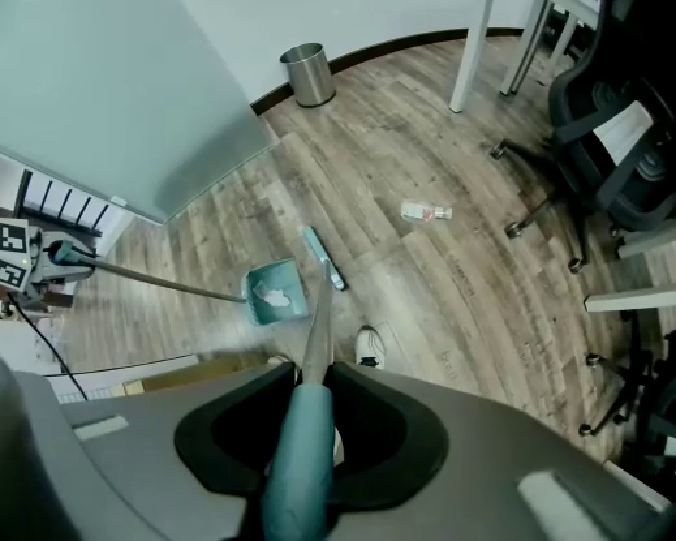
Judging by depth only, is the point at (490, 258) nearer to the viewer than the point at (387, 119)? (yes/no) -> Yes.
What's the camera depth reading for the point at (439, 111) in millimetres? -> 804 mm.
How far into the scene is the point at (248, 363), counting from the camera in millimetres? -> 757 mm.
Give the depth of the point at (199, 147) relative to the camera. I need it in millimetres. -> 722 mm.
Range to the point at (296, 301) in millimetres? -> 762 mm.
Measure the point at (199, 147) to the point at (479, 153), straight line. I need it in millimetres. -> 1338 mm.
Give me the range from the camera to the point at (479, 153). I need it in millimetres. -> 742 mm.
